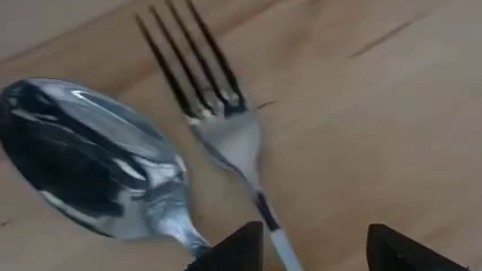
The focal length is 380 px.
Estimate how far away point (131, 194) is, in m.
0.120
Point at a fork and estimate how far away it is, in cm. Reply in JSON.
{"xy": [213, 101], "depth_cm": 12.4}
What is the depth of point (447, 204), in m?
0.130
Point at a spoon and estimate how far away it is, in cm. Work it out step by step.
Location: (90, 151)
Edge pixels: (73, 219), (139, 116)
Apparent size = sqrt((139 - 73)^2 + (219 - 116)^2) = 122 px
True size ≈ 4.1 cm
Distance from the camera = focal length * true size / apparent size = 380 * 4.1 / 122 = 12.8 cm
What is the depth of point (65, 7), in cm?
12.5
